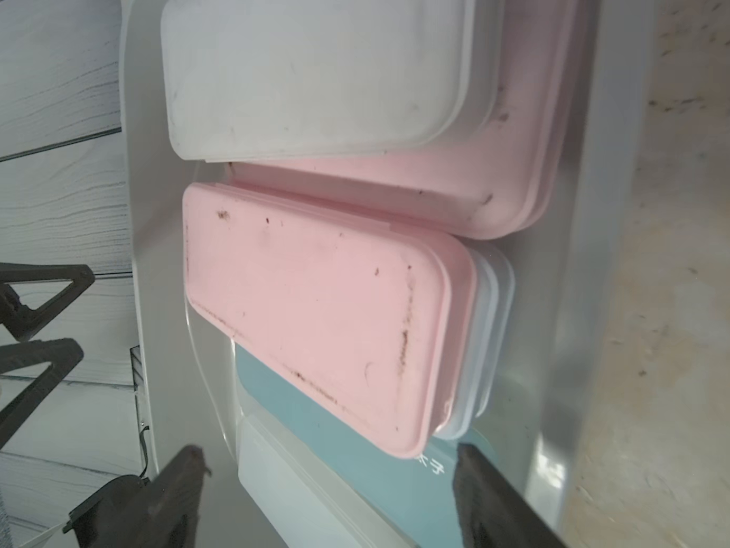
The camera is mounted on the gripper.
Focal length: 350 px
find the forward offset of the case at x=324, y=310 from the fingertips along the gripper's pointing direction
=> 7.6cm.
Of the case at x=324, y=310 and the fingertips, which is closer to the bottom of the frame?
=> The fingertips.
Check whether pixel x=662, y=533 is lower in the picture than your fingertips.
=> Yes.
